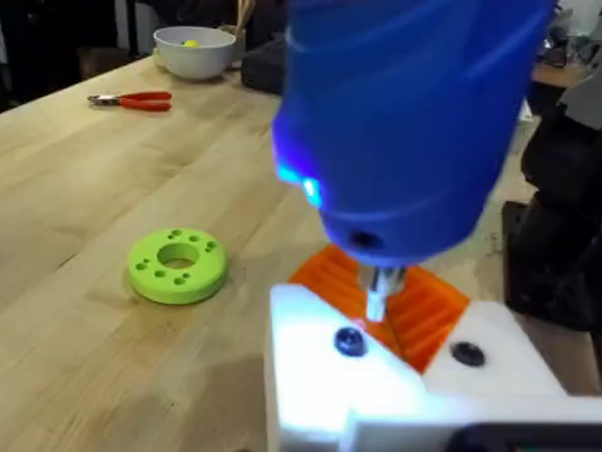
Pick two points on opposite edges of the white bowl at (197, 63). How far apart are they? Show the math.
True size ~ 13.2 cm
Edges: (159, 53), (232, 53)
Size in pixels = 232 - 159 = 73 px
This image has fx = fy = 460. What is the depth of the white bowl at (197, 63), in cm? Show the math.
Depth = focal length * true size / size in pixels = 460 * 13.2 / 73 = 83.2 cm
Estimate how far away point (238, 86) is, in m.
0.859
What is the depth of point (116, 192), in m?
0.526
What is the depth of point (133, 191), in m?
0.531
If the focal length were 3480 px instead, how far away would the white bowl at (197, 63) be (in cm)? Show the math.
Depth = focal length * true size / size in pixels = 3480 * 13.2 / 73 = 629.3 cm
